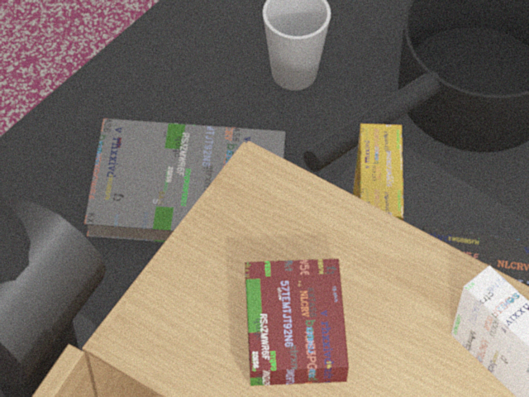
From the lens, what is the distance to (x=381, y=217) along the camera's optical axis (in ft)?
3.523

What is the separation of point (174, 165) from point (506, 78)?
365mm

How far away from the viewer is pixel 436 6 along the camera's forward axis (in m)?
1.404

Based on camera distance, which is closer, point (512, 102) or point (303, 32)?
point (512, 102)

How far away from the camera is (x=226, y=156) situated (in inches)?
52.45

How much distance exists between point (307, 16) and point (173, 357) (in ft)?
1.630

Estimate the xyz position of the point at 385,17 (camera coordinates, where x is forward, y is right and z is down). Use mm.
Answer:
(1462, 131, -196)

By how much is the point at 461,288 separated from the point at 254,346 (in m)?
0.174

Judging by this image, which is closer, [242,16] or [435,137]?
[435,137]

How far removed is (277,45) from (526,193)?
28.8cm

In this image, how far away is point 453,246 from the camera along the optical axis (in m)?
1.260

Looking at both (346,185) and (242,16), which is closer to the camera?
(346,185)

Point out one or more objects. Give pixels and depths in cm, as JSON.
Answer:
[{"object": "box", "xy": [295, 322], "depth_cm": 99.2}]

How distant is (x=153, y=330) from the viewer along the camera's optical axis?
3.340ft

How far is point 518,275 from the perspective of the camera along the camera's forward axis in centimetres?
124.3

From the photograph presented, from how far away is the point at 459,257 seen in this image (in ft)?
3.460

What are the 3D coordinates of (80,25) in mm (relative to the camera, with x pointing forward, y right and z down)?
(2622, -358, -337)

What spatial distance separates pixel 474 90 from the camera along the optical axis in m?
1.404
